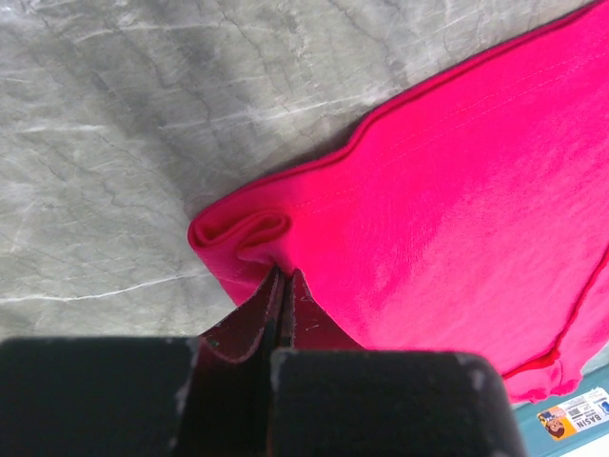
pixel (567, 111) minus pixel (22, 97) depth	6 cm
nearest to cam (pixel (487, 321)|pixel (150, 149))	pixel (150, 149)
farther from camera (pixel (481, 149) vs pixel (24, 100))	pixel (481, 149)
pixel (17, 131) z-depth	9 cm
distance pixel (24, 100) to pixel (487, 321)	32 cm
